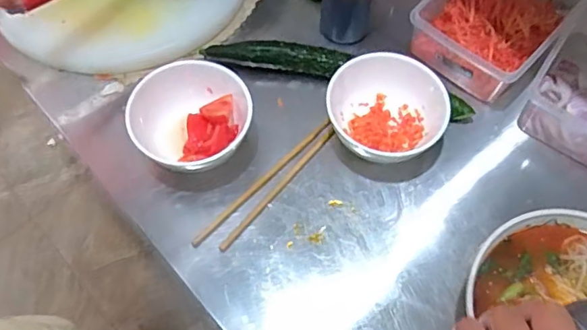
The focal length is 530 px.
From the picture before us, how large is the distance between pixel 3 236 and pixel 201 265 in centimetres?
111.2

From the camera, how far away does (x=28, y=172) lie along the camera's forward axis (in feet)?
5.11

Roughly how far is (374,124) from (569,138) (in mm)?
237

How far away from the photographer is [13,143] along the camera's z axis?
1.61 metres

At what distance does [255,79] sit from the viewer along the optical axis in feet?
2.30

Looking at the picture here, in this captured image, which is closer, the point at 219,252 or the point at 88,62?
the point at 219,252

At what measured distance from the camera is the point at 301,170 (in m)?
0.63

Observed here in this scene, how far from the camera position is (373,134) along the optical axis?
624 mm

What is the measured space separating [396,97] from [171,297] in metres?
0.94

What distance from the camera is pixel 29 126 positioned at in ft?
5.39

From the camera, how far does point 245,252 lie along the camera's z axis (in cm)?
58.0

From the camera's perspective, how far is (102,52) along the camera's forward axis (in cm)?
68.6

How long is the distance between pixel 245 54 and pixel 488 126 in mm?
324

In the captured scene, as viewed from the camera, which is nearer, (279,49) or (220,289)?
(220,289)

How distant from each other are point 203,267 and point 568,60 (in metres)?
0.54

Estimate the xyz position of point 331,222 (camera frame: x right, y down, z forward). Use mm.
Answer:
(43, 65, 591)

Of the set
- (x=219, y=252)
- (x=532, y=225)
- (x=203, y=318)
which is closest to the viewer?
(x=532, y=225)

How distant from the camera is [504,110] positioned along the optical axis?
0.67m

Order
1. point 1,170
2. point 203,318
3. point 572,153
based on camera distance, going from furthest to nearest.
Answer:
1. point 1,170
2. point 203,318
3. point 572,153

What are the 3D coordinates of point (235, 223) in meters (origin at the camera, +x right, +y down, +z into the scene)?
(-0.065, 0.066, 0.593)

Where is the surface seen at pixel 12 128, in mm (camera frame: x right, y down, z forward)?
(-871, -114, 1631)

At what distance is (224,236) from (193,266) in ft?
0.15

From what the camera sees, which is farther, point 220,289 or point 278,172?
point 278,172
